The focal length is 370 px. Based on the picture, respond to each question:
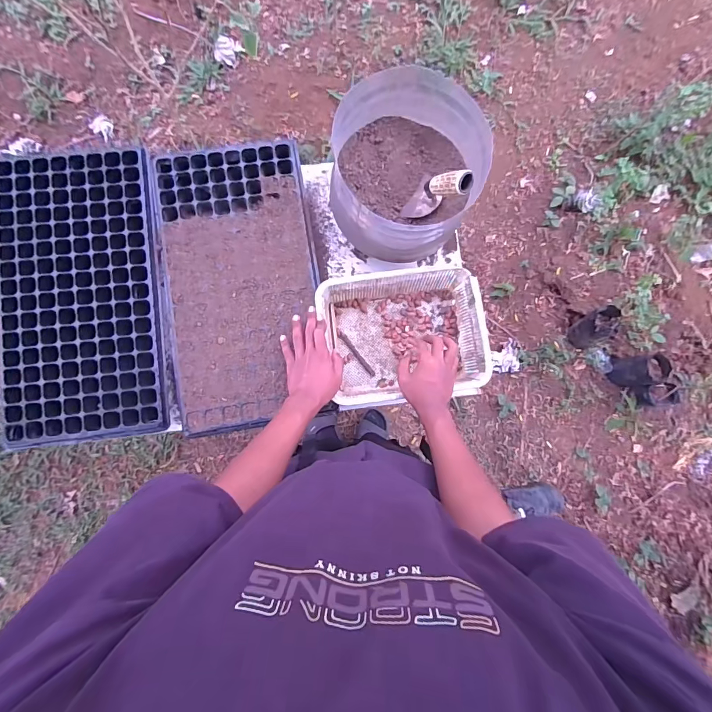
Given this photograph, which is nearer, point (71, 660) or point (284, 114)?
point (71, 660)

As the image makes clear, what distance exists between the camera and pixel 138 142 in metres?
1.452

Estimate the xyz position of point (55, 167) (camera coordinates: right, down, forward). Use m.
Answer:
(-0.560, -0.352, 0.693)

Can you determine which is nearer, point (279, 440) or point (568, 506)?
point (279, 440)

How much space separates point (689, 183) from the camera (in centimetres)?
143.5

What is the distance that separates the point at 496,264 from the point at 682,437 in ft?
3.357

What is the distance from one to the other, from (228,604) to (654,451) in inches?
71.74

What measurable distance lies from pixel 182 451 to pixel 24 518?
59.0 centimetres

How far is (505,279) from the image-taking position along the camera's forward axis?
1.505 metres

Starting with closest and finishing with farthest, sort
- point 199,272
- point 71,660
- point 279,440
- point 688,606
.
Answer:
point 71,660 → point 279,440 → point 199,272 → point 688,606

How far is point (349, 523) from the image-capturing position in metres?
0.306

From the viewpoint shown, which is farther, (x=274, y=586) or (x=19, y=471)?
(x=19, y=471)

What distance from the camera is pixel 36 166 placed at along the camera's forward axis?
0.687 metres

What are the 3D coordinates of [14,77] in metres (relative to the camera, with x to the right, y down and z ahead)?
(-1.309, -1.066, 1.423)

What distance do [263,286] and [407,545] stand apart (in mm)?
526

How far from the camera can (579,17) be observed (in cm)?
163.6

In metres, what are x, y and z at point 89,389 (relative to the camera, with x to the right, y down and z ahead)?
(-0.470, 0.058, 0.658)

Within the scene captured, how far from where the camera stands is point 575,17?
162.6cm

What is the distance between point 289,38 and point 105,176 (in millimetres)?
1321

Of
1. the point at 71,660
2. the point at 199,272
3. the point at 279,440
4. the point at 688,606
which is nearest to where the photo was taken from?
the point at 71,660

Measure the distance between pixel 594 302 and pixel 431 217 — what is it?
111.8cm

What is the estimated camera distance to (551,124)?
5.308 ft

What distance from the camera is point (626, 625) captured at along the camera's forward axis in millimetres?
222
